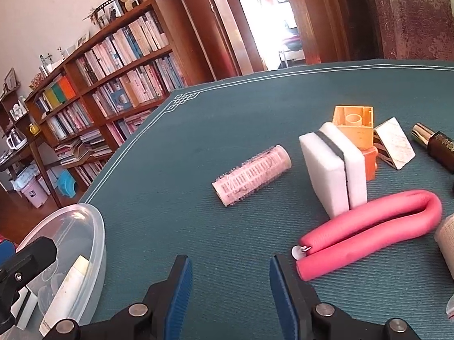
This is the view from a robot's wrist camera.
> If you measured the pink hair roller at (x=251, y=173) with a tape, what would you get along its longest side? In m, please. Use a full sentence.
In the real world, the longest dimension of the pink hair roller at (x=251, y=173) is about 0.07 metres.
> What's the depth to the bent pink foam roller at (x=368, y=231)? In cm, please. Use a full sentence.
From the lens, the bent pink foam roller at (x=368, y=231) is about 13 centimetres away.
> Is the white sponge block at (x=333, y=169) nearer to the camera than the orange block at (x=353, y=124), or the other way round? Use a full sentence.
Out of the orange block at (x=353, y=124) and the white sponge block at (x=333, y=169), closest to the camera is the white sponge block.
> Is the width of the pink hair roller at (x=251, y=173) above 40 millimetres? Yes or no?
no
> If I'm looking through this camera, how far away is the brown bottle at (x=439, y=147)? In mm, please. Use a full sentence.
The brown bottle at (x=439, y=147) is at a depth of 146 millimetres.
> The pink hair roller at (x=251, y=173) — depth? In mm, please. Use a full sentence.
From where the picture was taken, the pink hair roller at (x=251, y=173) is about 201 millimetres away.
